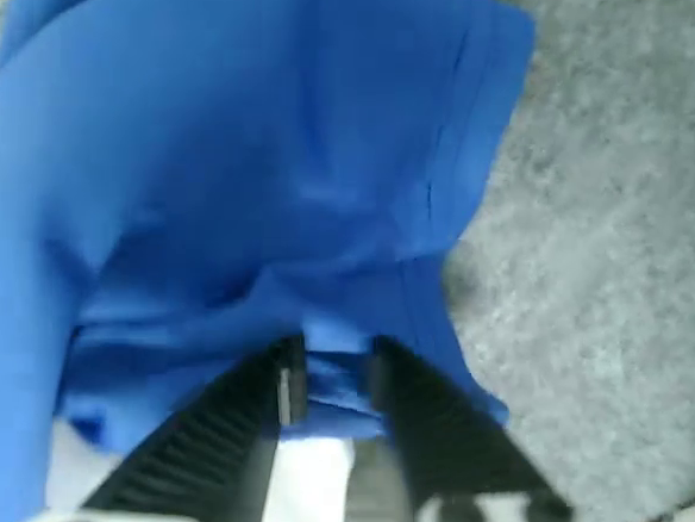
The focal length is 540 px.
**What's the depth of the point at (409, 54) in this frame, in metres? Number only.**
0.12

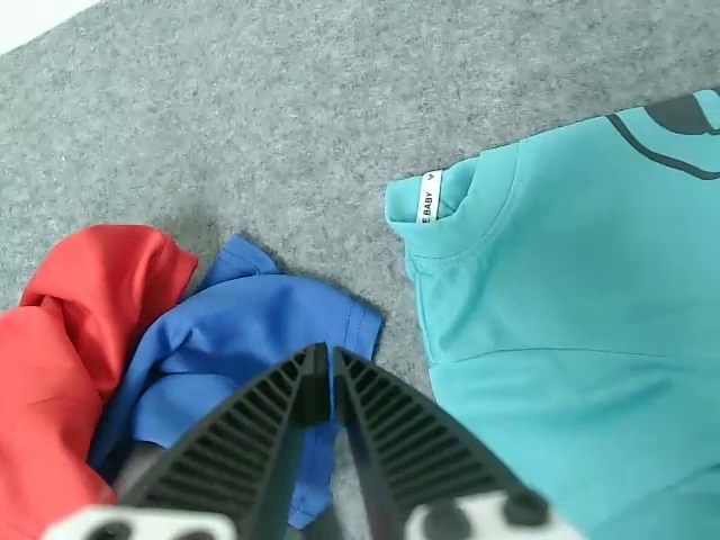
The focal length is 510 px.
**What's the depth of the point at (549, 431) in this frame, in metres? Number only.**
0.24

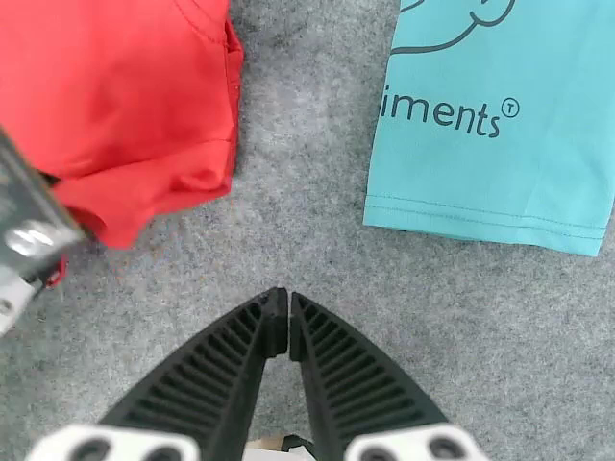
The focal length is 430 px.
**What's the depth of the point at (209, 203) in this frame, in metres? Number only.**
0.27

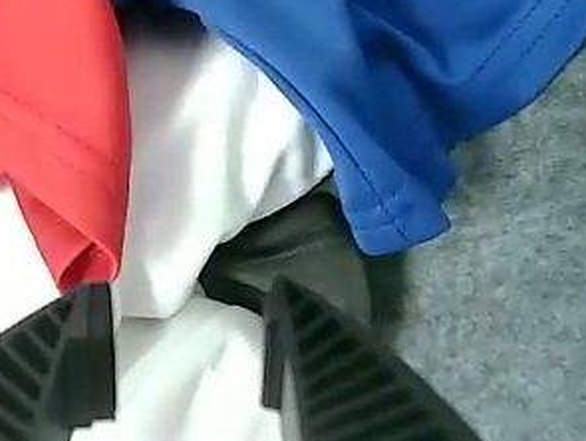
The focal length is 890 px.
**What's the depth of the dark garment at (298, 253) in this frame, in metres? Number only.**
0.26

